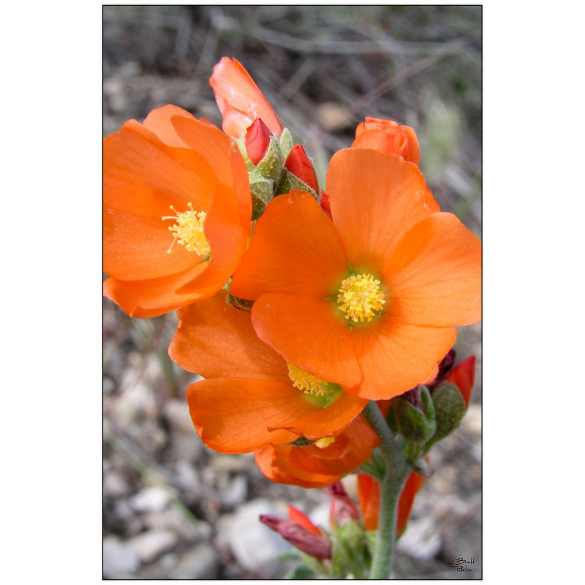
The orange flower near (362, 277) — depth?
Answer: 12.6 cm
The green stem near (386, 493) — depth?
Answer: 14.0 cm
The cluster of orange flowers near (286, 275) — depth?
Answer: 12.1 cm
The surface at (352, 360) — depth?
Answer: 12.0 cm
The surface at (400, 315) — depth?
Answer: 12.3 cm
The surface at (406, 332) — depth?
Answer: 12.1 cm
